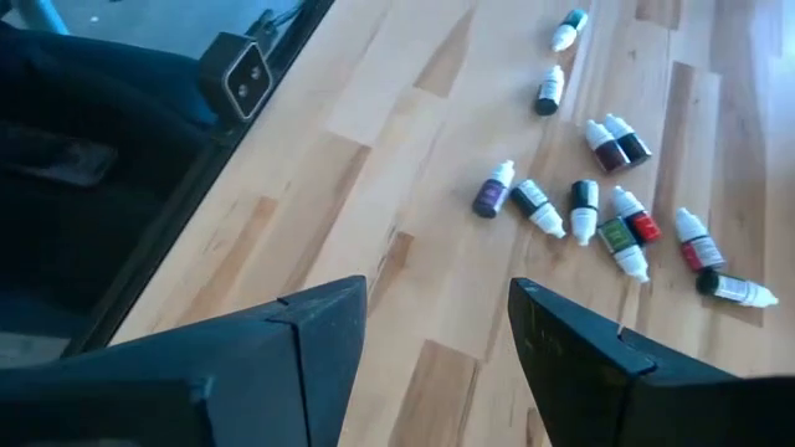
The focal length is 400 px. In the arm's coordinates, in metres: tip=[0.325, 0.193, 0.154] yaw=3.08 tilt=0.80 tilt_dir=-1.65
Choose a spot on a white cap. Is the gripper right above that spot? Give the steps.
White cap: at (627, 205)
Spot straight below the gripper: (416, 363)
Gap right in the image ≈ 0.156 m
Gap up in the image ≈ 0.110 m
Image right, in the arm's axes = (cos(yaw), sin(yaw)) = (cos(3.08), sin(3.08)) = (-0.998, 0.062)
Image up, in the arm's axes = (-sin(yaw), cos(yaw)) = (-0.062, -0.998)
Move = gap right · image right + gap up · image up = 0.156 · (-0.998, 0.062) + 0.110 · (-0.062, -0.998) = (-0.163, -0.100) m
Goal = tip + move = (0.325, 0.193) + (-0.163, -0.100) = (0.162, 0.093) m
Distance to move = √((-0.163)² + (-0.100)²) = 0.191 m
Lined up (within 0.02 m)? 0.191 ≥ 0.02, so no
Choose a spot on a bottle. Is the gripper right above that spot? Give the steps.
Bottle: at (528, 196)
Spot straight below the gripper: (416, 363)
Gap right in the image ≈ 0.080 m
Gap up in the image ≈ 0.113 m
Image right, in the arm's axes = (cos(yaw), sin(yaw)) = (cos(3.08), sin(3.08)) = (-0.998, 0.062)
Image up, in the arm's axes = (-sin(yaw), cos(yaw)) = (-0.062, -0.998)
Move = gap right · image right + gap up · image up = 0.080 · (-0.998, 0.062) + 0.113 · (-0.062, -0.998) = (-0.087, -0.108) m
Goal = tip + move = (0.325, 0.193) + (-0.087, -0.108) = (0.238, 0.085) m
Distance to move = √((-0.087)² + (-0.108)²) = 0.139 m
Lined up (within 0.02 m)? 0.139 ≥ 0.02, so no
